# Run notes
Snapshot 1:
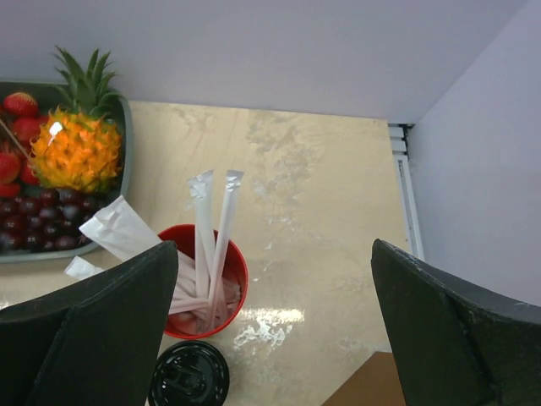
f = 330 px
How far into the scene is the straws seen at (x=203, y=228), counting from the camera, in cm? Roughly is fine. ~31 centimeters
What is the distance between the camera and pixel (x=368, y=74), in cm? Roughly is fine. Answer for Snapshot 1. ~50 centimeters
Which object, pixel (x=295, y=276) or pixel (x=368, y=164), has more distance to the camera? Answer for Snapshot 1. pixel (x=368, y=164)
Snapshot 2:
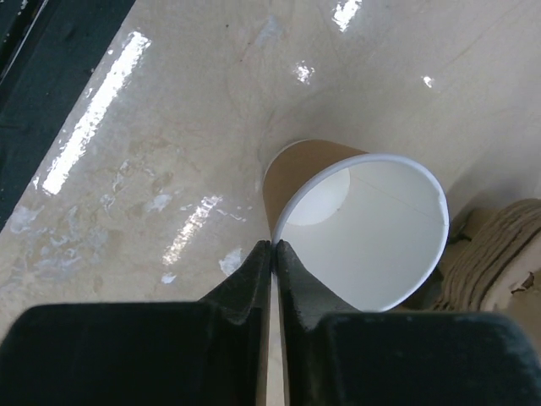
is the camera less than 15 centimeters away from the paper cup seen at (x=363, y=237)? no
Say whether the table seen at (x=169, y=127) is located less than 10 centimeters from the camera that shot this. no
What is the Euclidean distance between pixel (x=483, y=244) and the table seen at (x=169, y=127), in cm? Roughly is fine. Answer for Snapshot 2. ~22 centimeters
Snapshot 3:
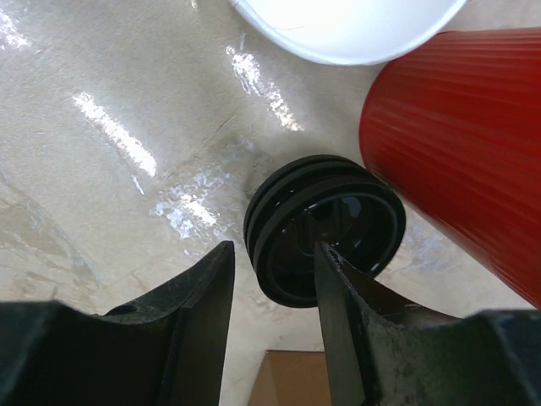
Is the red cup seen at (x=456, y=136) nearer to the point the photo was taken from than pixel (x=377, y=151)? yes
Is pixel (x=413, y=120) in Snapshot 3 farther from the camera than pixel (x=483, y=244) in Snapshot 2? no
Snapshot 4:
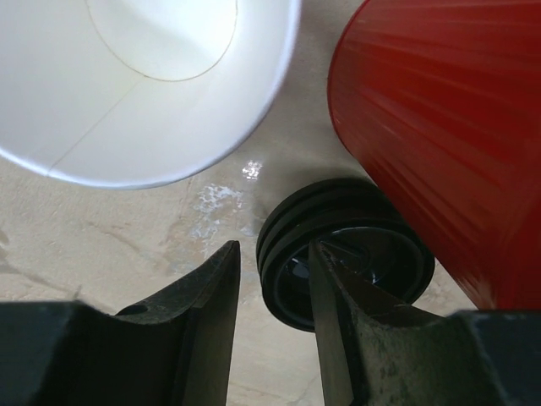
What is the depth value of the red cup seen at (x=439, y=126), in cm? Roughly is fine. ~9 centimeters
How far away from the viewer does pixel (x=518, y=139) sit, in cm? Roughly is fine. ~6 centimeters
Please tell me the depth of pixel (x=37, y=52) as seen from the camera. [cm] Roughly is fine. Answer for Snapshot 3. ~16 centimeters
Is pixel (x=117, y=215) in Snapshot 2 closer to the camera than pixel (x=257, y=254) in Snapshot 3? no
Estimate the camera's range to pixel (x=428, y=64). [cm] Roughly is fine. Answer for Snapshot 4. ~9 centimeters
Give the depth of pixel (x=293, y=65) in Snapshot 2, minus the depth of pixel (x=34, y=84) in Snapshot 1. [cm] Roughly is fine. -24 centimeters
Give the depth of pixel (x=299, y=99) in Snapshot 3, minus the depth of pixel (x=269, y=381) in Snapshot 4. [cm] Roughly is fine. -10 centimeters
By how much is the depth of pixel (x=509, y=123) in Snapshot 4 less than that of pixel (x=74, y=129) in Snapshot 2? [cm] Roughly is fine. 14 centimeters
